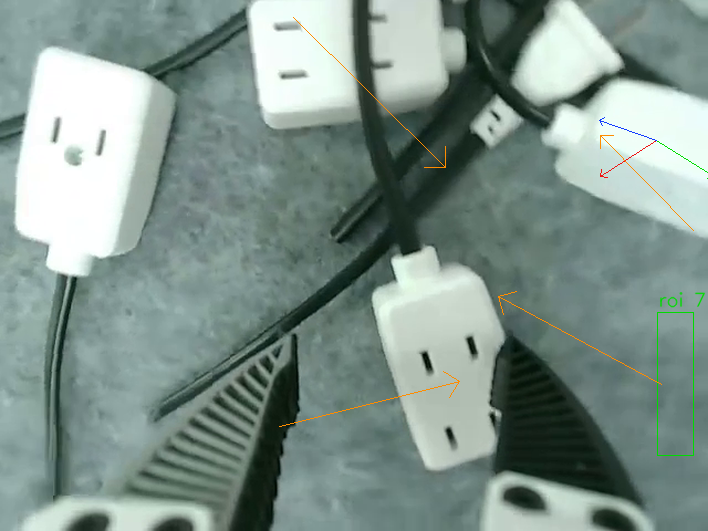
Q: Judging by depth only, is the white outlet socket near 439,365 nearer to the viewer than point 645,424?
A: Yep
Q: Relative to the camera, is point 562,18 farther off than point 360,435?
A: Nope
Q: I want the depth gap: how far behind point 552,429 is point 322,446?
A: 54 millimeters
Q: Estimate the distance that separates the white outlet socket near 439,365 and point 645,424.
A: 68 millimeters
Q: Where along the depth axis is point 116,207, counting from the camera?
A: 113 millimeters
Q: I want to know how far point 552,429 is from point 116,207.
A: 99 millimeters
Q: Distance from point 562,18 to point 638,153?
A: 33 millimeters
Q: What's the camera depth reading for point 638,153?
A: 103 millimeters
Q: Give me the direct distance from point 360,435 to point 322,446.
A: 11 millimeters
